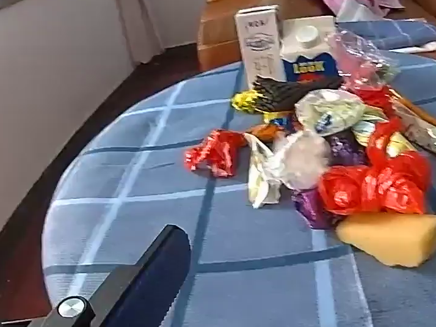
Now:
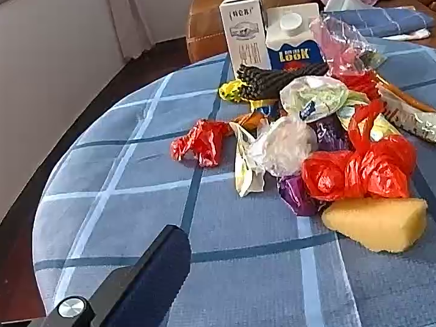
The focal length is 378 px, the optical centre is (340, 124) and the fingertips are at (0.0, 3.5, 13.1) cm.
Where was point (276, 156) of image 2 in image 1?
[293, 169]
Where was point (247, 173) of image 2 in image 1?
[262, 185]
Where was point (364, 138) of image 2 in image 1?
[381, 154]
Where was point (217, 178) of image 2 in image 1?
[231, 189]
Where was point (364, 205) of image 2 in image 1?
[379, 219]
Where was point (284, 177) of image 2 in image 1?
[300, 190]
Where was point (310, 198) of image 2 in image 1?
[325, 212]
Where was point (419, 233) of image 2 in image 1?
[434, 249]
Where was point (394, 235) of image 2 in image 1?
[409, 250]
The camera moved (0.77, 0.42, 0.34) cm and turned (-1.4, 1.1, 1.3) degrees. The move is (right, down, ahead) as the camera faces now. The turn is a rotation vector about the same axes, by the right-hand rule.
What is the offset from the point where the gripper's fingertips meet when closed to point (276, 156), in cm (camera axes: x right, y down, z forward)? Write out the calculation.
Same point in image 1: (293, 169)
Lens distortion: small
Corrected for the turn = (293, 169) rotated by (1.4, -1.1, -1.3) degrees = (287, 161)
Disparity in x = 287 - 276 = 11 px
Pixels from centre = 287 - 340 = -53 px
Depth = (focal length * move right - pixels from centre * move ahead) / disparity = (378 * 0.77 - (-53) * 0.34) / 11 = (291.06 - (-18.02)) / 11 = 309.08 / 11 = 28.1 cm
Right of the camera = (x - centre x) * depth / focal length = (276 - 340) * 28.1 / 378 = -4.8 cm
Down from the camera = (y - centre y) * depth / focal length = (156 - 124) * 28.1 / 378 = 2.4 cm
From the fingertips = (right, down, depth) - fingertips = (-4.8, 2.4, 28.1) - (0.0, 3.5, 13.1) = (-4.8, -1.1, 15.0) cm
Would the fingertips close on that exact spot? no
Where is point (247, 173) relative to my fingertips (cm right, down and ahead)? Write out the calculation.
Same point in image 1: (262, 185)
Lens distortion: small
Corrected for the turn = (262, 185) rotated by (1.4, -1.1, -1.3) degrees = (256, 178)
Disparity in x = 256 - 247 = 9 px, too small to triangulate
Depth by eye: about 33.9 cm
Right of the camera: about -8.6 cm
Down from the camera: about 4.5 cm
From the fingertips = (right, down, depth) - fingertips = (-8.6, 4.5, 33.9) - (0.0, 3.5, 13.1) = (-8.6, 1.0, 20.8) cm
Would the fingertips close on that exact spot? no
